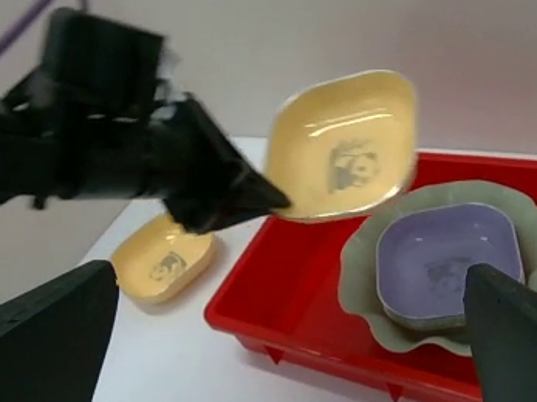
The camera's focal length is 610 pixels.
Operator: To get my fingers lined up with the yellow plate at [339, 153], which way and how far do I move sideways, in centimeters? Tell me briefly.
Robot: For the yellow plate at [339, 153]: 2.9 cm right.
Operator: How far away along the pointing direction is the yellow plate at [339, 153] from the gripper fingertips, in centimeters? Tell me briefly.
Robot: 29.6 cm from the fingertips.
